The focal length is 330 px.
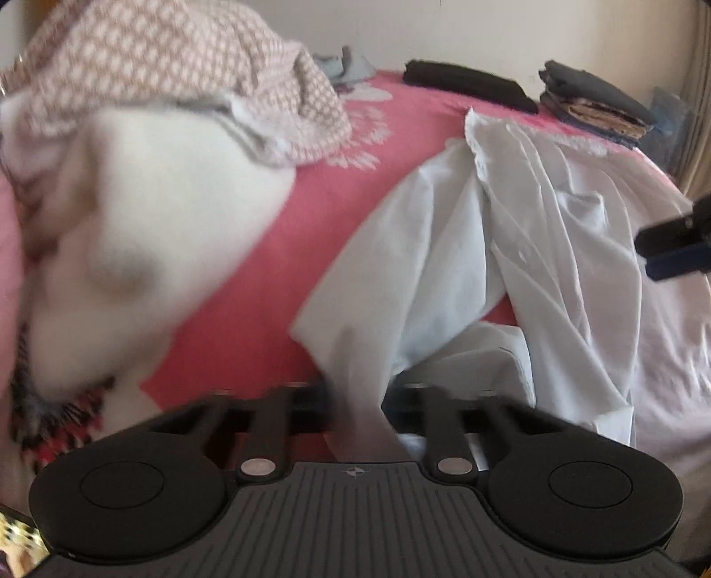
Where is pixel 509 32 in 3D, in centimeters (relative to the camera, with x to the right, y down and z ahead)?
(65.9, -110.4, 98.1)

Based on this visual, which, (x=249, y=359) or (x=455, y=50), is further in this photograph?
(x=455, y=50)

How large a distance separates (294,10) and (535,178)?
1.475 meters

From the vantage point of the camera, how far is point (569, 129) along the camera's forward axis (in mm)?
515

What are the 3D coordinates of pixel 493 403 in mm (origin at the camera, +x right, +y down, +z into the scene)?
(40, 33, 86)

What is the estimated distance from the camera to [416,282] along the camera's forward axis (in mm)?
150

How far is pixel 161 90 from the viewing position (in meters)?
0.154

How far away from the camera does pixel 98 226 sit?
0.108 metres

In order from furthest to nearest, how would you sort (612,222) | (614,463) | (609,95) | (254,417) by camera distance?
(609,95), (612,222), (254,417), (614,463)

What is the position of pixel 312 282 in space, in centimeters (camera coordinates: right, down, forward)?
(-2.6, -0.5, 19.4)

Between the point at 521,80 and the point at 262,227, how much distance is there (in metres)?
1.533

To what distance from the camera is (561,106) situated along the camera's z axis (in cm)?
52.2

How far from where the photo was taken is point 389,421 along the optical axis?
3.90 inches

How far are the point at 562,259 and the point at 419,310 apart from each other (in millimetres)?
119

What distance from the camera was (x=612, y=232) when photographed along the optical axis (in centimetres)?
22.9

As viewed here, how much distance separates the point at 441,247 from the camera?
0.556 ft

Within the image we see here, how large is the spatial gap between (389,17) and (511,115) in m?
1.010

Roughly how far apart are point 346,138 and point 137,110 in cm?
23.4

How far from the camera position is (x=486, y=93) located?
0.549 metres

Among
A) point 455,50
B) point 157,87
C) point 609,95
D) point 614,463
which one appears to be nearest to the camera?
point 614,463

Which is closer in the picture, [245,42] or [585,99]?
[245,42]

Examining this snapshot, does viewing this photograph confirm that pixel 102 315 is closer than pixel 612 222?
Yes

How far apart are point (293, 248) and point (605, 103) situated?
720 mm
